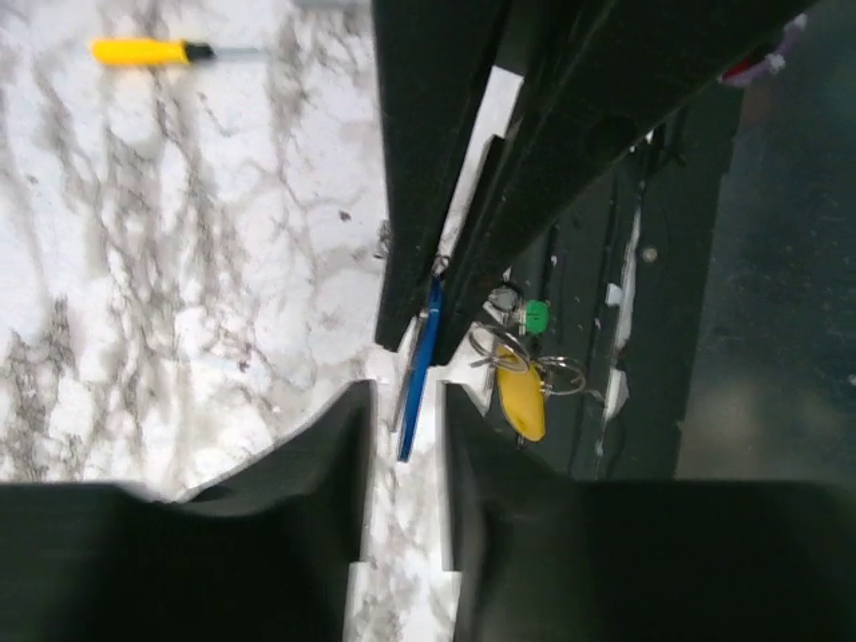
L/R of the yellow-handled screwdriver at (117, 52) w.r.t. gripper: left
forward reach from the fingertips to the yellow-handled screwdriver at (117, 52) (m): 0.361
